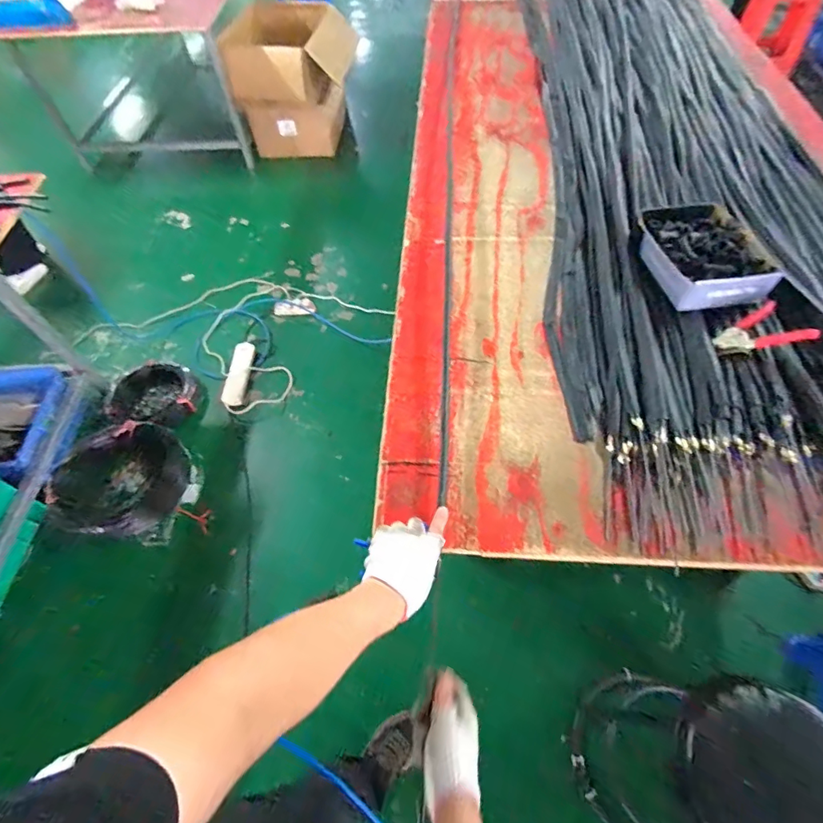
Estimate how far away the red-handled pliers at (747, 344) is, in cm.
82.9
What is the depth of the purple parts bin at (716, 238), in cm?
96.2
